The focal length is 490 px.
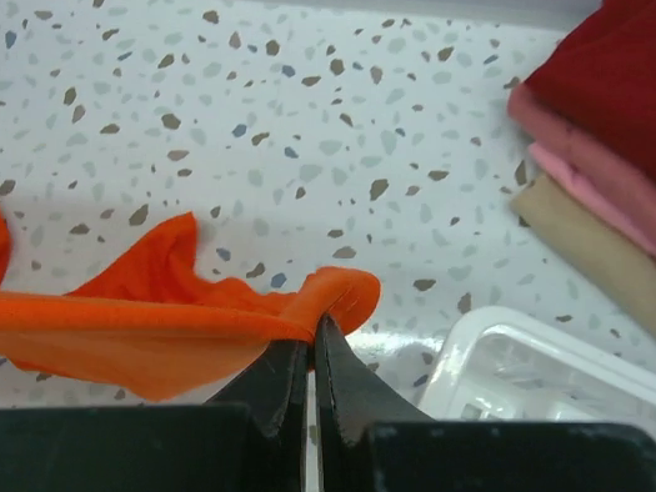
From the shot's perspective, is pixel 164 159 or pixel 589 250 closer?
pixel 589 250

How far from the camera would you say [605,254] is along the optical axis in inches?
16.73

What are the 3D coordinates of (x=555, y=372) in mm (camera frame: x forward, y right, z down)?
(295, 137, 76)

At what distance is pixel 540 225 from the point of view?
0.444 m

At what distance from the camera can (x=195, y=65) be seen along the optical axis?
20.16 inches

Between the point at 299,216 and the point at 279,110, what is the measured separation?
114mm

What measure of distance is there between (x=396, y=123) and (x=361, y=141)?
1.58 inches

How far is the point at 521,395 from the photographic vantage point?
38.8cm

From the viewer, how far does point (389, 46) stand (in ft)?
1.690

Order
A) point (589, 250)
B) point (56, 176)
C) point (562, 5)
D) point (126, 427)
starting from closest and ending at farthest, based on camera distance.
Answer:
point (126, 427)
point (589, 250)
point (56, 176)
point (562, 5)

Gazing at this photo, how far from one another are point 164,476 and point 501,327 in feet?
0.932

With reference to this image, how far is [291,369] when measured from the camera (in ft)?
0.319

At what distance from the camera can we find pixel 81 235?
1.516 ft

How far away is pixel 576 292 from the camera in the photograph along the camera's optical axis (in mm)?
443

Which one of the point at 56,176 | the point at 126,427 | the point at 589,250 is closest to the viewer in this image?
the point at 126,427

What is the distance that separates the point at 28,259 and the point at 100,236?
7.2cm

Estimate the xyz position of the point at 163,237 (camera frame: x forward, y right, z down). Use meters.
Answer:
(0.443, -0.150, -0.007)

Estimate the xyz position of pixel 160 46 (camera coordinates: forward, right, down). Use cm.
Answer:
(51.9, -17.6, -21.0)

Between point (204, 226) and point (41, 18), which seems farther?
point (41, 18)

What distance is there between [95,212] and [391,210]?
28.4 cm

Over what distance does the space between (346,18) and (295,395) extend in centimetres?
51.4

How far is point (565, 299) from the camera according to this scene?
0.442 meters

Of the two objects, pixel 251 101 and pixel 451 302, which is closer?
pixel 451 302
